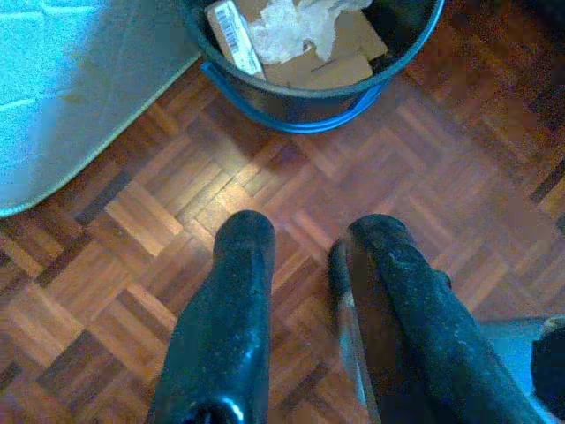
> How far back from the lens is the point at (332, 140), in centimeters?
around 66.0 cm
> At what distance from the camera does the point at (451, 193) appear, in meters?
around 0.666 m
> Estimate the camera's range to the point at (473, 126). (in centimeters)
around 66.9 cm
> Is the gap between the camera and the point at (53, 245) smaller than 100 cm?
yes
